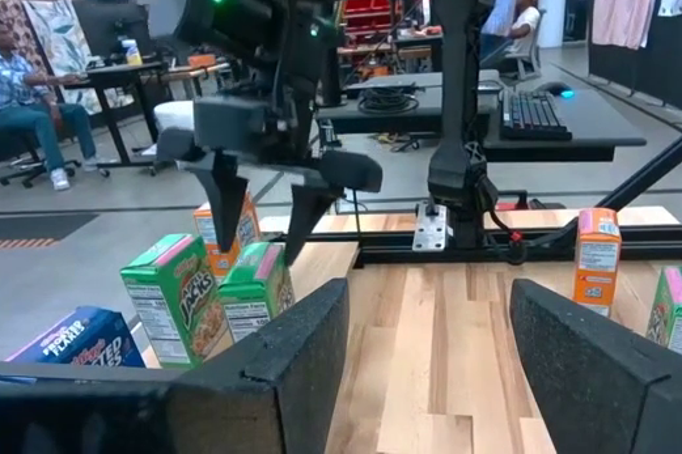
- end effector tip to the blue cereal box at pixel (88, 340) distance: 31.0 cm
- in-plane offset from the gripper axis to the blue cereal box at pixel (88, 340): 23.2 cm left; 13.0 cm down
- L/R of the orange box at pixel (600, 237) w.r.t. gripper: right
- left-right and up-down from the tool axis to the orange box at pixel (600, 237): 21.3 cm right; 11.6 cm down
